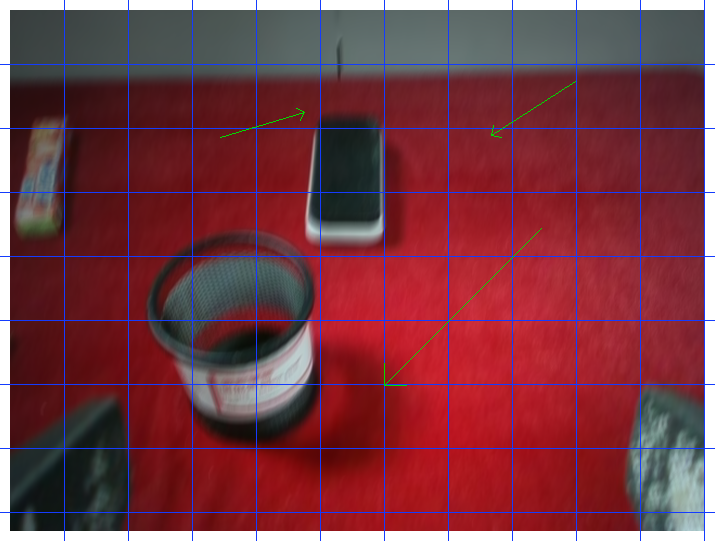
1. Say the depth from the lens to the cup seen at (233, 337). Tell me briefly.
About 44.4 cm.
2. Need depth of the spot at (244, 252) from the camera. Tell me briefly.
39.2 cm or so.
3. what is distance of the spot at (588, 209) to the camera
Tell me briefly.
The depth is 53.1 cm.
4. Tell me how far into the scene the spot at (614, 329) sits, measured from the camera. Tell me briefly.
Around 45.6 cm.
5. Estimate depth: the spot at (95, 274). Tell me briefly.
It's roughly 49.2 cm from the lens.
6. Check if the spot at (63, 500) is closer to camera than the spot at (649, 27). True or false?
true
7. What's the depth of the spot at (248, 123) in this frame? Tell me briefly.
Its depth is about 60.5 cm.
